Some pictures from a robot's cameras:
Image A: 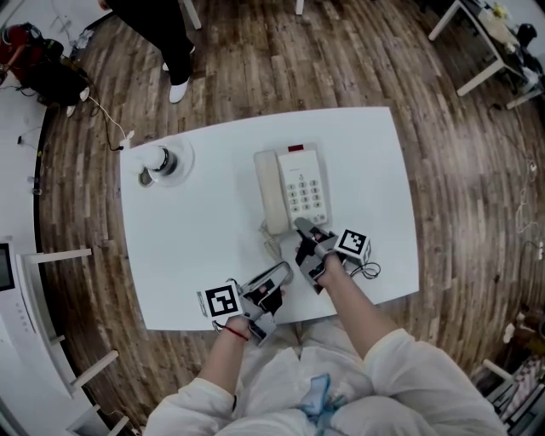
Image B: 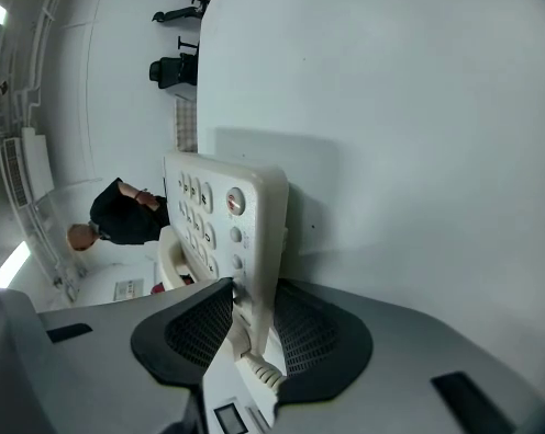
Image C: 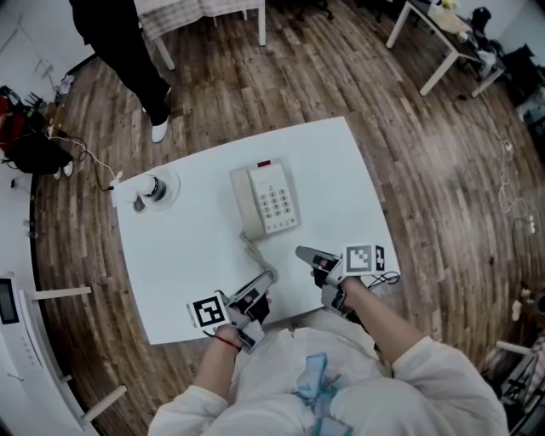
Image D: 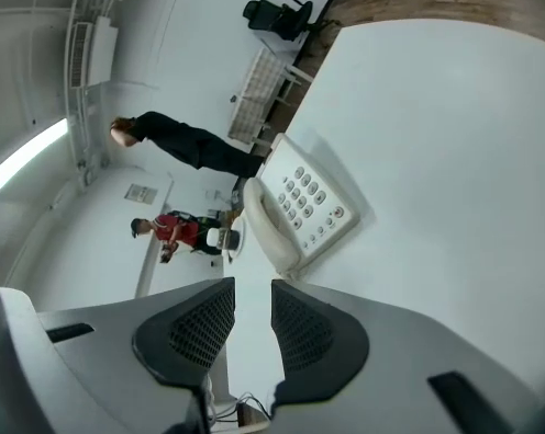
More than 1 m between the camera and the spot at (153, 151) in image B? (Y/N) Y
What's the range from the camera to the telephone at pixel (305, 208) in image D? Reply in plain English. The telephone at pixel (305, 208) in image D has a depth from the camera of 0.25 m.
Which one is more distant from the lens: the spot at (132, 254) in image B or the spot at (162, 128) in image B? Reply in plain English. In terms of distance to the camera, between the spot at (132, 254) in image B and the spot at (162, 128) in image B the larger belongs to the spot at (132, 254) in image B.
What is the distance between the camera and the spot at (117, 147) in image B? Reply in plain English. Looking through the camera, the spot at (117, 147) in image B is about 1.86 m away.
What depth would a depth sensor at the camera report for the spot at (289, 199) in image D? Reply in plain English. The range from the camera to the spot at (289, 199) in image D is 0.27 m.
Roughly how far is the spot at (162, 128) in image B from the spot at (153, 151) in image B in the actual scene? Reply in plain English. Going straight from the spot at (162, 128) in image B to the spot at (153, 151) in image B covers 0.40 m.
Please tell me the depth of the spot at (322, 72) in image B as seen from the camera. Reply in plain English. Seen from the camera, the spot at (322, 72) in image B lies at a depth of 0.06 m.
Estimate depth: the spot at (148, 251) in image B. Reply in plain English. The spot at (148, 251) in image B has a depth from the camera of 2.85 m.
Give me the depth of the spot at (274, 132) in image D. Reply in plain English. The distance between the lens and the spot at (274, 132) in image D is 2.51 m.
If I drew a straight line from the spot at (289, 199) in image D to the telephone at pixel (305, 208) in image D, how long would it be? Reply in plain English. From the spot at (289, 199) in image D to the telephone at pixel (305, 208) in image D it is 0.04 m.
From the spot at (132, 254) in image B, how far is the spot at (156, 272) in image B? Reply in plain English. In the real scene, the spot at (132, 254) in image B and the spot at (156, 272) in image B are separated by 0.65 m, point to point.
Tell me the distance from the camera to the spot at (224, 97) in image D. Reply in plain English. Seen from the camera, the spot at (224, 97) in image D lies at a depth of 2.35 m.
